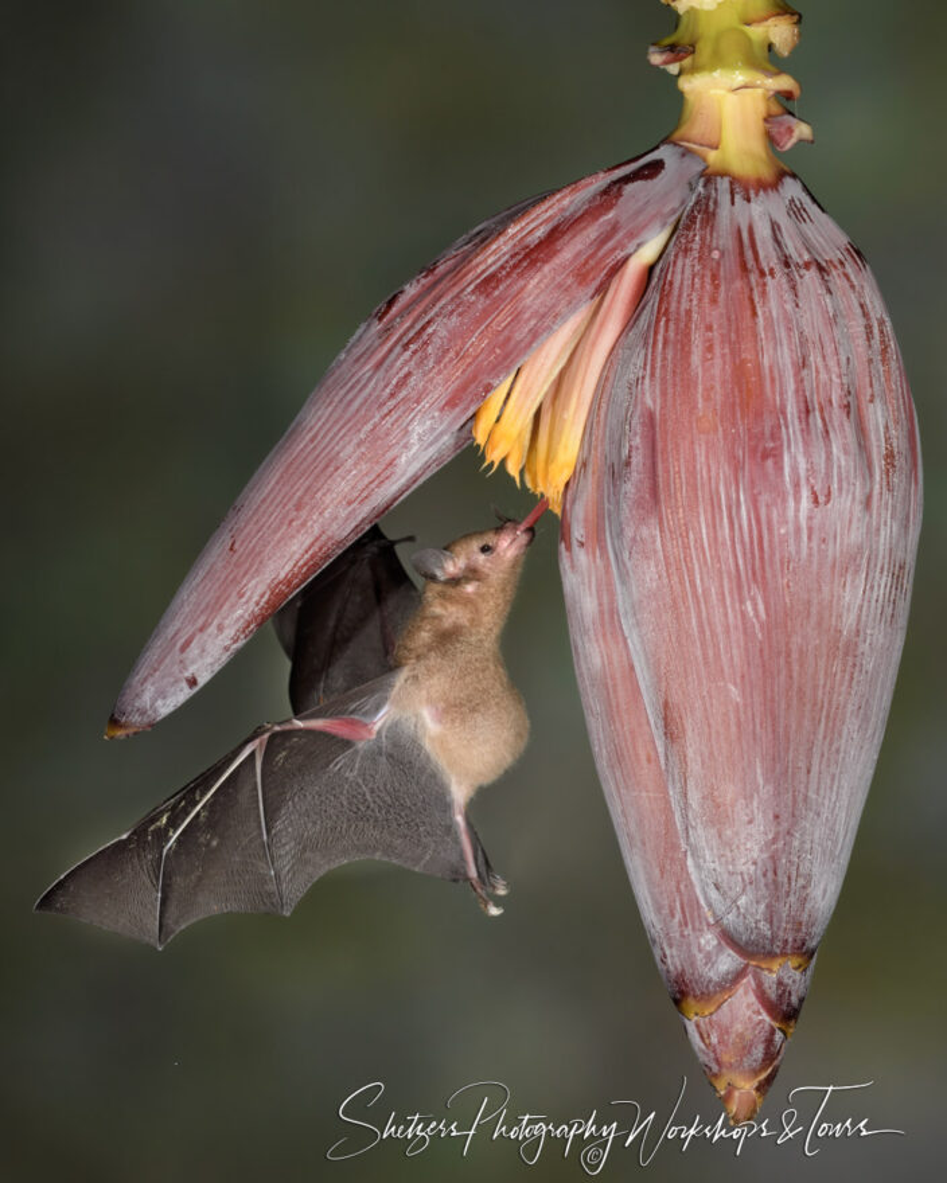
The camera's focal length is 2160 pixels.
Input: Give me the depth of the long tongued bat seen at (339, 749). Measure in cm.
Output: 45.5 cm
